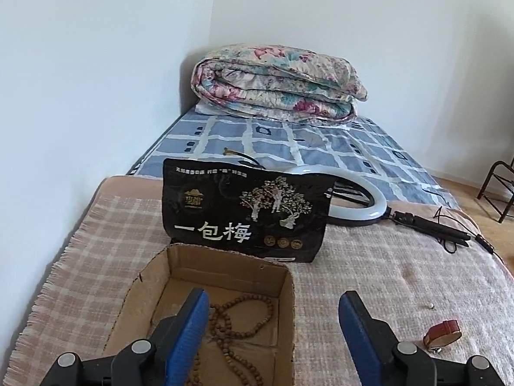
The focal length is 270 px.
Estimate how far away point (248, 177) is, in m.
0.35
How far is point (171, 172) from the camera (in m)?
0.34
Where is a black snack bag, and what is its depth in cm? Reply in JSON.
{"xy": [245, 212], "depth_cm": 37.6}
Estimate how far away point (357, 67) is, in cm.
134.7
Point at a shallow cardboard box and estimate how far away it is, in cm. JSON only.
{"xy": [286, 299], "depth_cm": 30.4}
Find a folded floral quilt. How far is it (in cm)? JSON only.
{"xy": [275, 81], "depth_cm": 98.8}
